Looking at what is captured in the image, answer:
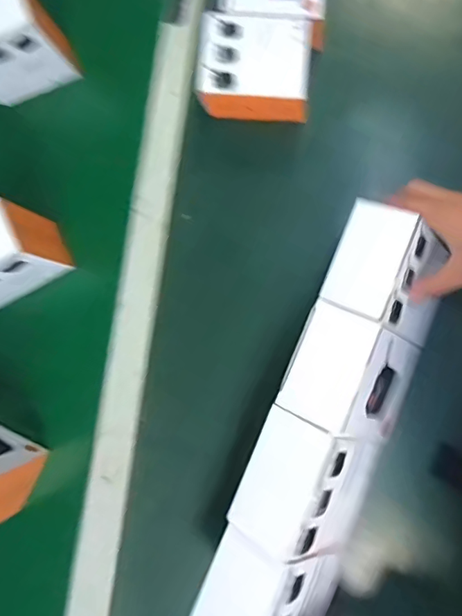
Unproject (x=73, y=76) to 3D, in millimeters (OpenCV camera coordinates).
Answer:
(-190, -283, 593)

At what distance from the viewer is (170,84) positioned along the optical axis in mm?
567

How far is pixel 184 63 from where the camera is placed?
56.0 cm

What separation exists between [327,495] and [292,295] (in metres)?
0.249

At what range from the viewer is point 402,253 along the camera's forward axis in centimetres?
41.0

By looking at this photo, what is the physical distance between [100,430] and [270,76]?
420mm

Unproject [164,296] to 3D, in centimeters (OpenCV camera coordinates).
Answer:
(-7.2, -1.8, 58.2)

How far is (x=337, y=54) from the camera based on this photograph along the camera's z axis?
1.800ft

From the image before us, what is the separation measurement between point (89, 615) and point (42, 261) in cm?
34.9

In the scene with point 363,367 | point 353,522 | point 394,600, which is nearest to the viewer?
point 363,367

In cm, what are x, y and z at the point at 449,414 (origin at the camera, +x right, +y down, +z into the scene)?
(23.8, 11.3, 53.6)

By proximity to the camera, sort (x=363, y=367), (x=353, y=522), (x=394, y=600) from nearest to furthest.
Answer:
1. (x=363, y=367)
2. (x=353, y=522)
3. (x=394, y=600)

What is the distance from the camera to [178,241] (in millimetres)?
588

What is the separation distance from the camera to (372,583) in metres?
0.551

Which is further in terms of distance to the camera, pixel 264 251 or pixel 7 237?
pixel 264 251

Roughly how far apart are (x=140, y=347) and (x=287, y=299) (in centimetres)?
17.6

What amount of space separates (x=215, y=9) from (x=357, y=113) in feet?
0.671

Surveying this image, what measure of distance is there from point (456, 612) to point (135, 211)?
0.535m

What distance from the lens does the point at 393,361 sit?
18.25 inches

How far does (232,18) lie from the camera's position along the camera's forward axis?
504 millimetres

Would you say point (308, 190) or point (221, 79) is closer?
point (221, 79)

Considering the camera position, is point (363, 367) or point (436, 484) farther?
point (436, 484)

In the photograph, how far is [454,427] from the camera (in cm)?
53.0
